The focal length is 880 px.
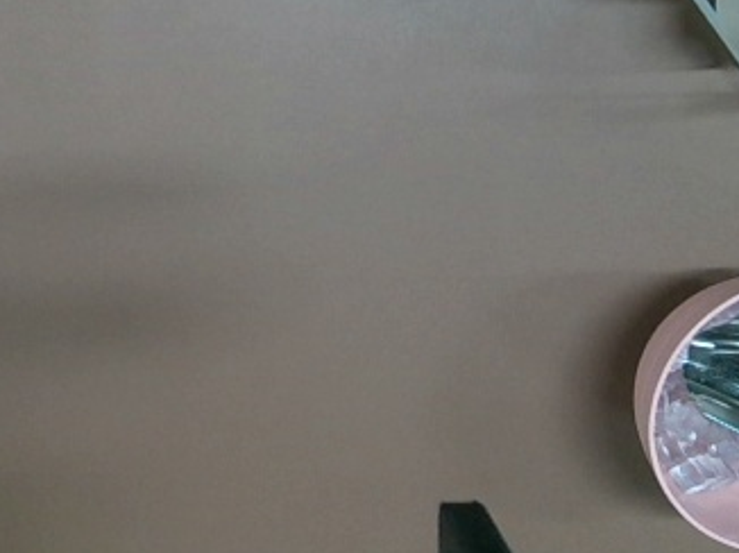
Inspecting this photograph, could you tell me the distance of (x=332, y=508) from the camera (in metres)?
0.706

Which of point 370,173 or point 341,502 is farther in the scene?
point 341,502

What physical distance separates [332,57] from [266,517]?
0.358m

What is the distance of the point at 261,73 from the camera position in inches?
24.20

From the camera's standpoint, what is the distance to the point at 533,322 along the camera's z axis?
69.1cm

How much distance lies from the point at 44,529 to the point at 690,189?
556 millimetres

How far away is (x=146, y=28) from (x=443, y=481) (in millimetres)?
412

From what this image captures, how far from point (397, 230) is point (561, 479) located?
0.785 feet

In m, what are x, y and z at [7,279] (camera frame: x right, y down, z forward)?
(-0.268, 0.004, 0.625)

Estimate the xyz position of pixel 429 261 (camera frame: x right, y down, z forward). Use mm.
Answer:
(42, -12, 668)

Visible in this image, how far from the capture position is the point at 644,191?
26.66 inches

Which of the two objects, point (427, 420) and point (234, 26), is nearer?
point (234, 26)

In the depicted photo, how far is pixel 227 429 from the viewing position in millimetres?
678

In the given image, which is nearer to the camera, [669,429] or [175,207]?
[175,207]

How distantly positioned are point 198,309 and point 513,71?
0.288 meters

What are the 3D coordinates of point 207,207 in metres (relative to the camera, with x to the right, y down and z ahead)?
(-0.119, -0.051, 0.633)

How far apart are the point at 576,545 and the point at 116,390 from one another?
0.382 meters

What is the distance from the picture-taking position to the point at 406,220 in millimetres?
657

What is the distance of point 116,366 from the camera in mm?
653

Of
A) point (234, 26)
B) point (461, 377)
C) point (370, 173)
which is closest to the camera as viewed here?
point (234, 26)

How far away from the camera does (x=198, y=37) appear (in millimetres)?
602

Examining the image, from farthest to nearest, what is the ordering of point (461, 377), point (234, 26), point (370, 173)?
point (461, 377) → point (370, 173) → point (234, 26)

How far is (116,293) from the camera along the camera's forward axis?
640 millimetres
